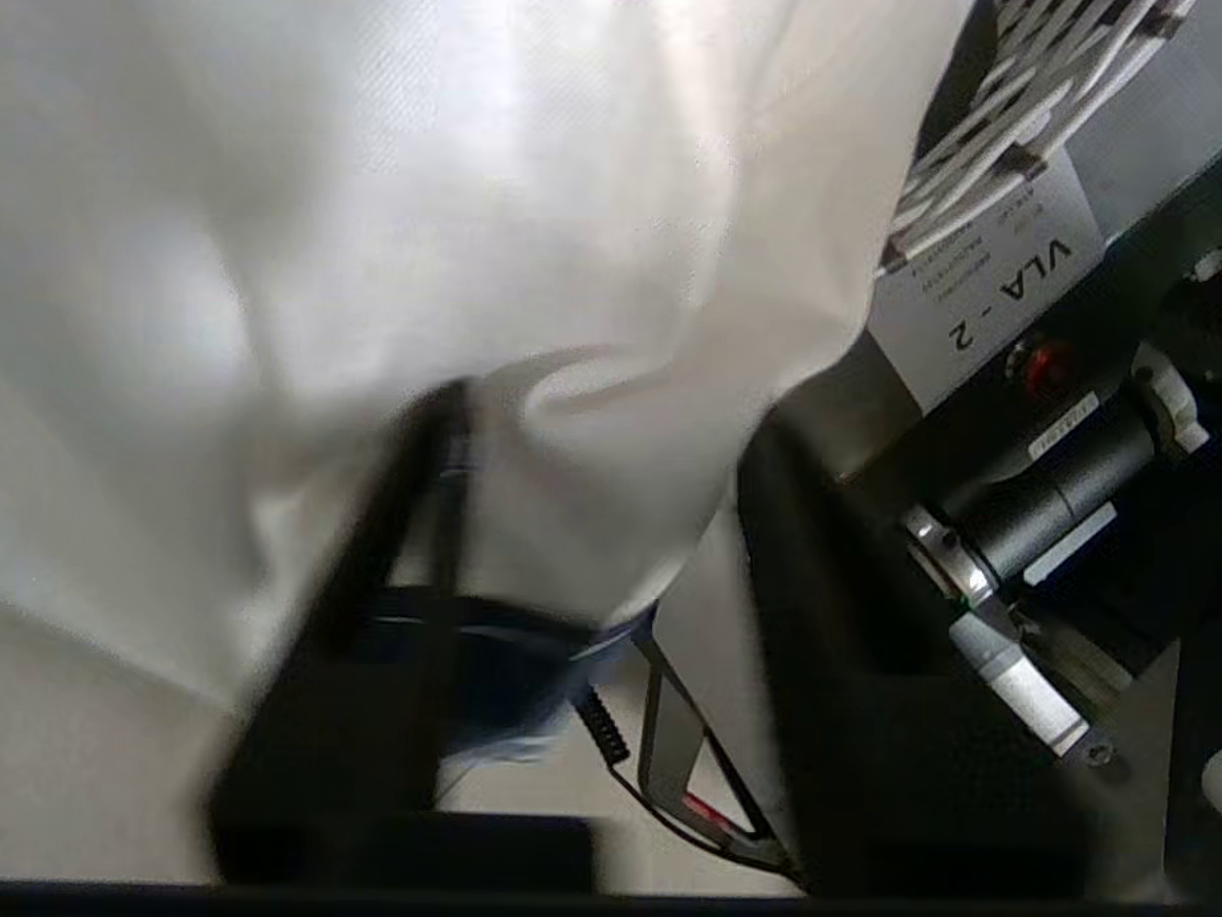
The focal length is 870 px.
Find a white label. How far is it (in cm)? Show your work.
Location: (990, 293)
Edges: (887, 357), (1091, 212)
Span in the image = √((1091 - 887)² + (357 - 212)²) = 250 px
Actual span ≈ 9.9 cm
Depth = focal length × actual span / span in the image = 870 × 9.9 / 250 = 34.5 cm
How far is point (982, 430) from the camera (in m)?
0.395
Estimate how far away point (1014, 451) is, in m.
0.411
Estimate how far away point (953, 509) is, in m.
0.442
